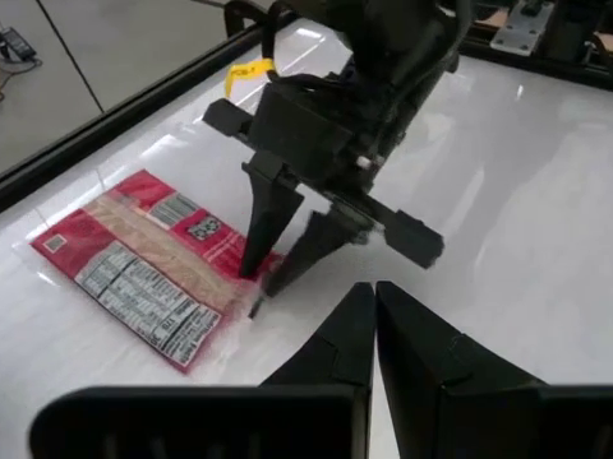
Question: Relative to the camera, is the spot at <136, 130> nearer than the spot at <322, 154>?
a: No
b: Yes
Answer: a

Question: Out of the spot at <279, 244> and the spot at <144, 353>, which one is the farther away?
a: the spot at <144, 353>
b: the spot at <279, 244>
Answer: b

Question: depth of the spot at <212, 109>
a: 28.5 cm
b: 16.6 cm
Answer: a

